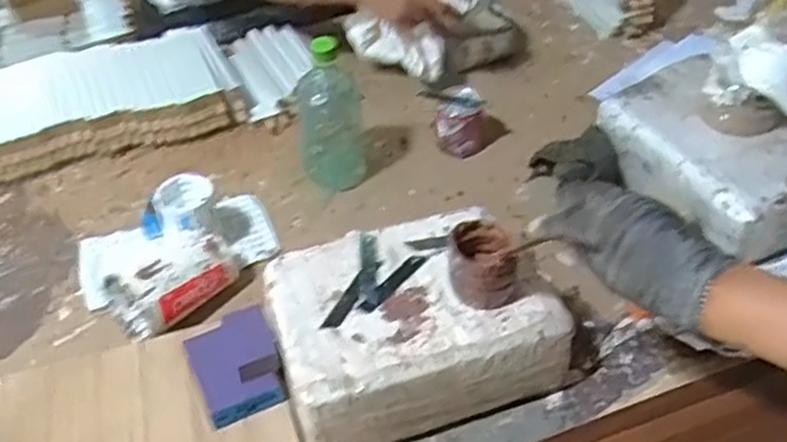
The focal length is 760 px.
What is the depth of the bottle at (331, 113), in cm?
96.2
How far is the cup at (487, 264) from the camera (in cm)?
71.1
